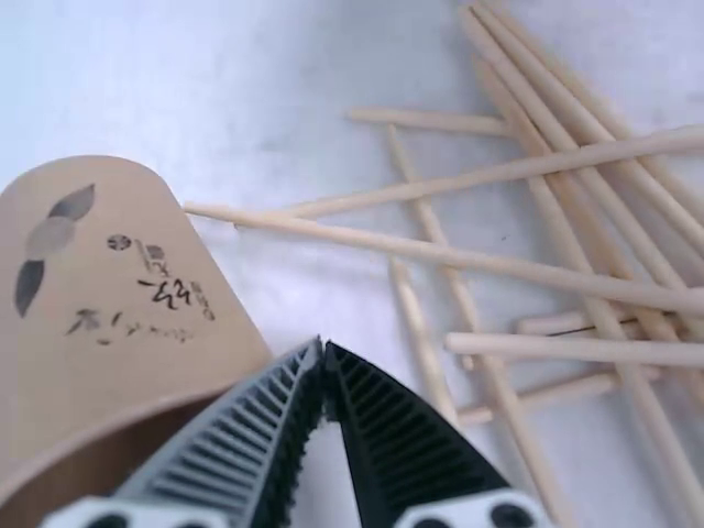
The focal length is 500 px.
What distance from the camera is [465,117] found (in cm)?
16.4

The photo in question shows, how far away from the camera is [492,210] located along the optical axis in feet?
0.52

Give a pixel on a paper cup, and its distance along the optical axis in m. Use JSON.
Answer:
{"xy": [99, 297], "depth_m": 0.109}

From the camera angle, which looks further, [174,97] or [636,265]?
[174,97]

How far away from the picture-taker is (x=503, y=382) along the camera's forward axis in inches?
5.64

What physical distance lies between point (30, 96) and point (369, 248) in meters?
0.18

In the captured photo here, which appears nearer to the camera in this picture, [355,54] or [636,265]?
[636,265]

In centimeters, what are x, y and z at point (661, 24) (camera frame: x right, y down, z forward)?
(9.7, -7.5, 15.4)

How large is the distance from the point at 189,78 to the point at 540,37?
0.443 feet

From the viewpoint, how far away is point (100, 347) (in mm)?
102

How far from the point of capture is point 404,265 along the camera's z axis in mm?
162

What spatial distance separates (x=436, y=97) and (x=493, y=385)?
0.10m

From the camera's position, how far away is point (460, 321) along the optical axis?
0.15 meters

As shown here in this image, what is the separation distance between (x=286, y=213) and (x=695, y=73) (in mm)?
134

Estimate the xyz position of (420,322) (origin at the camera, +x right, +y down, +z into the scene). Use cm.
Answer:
(2.2, 1.8, 15.5)

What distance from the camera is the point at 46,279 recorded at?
11.2cm

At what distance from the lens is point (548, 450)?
0.461ft

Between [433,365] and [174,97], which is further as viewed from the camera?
[174,97]
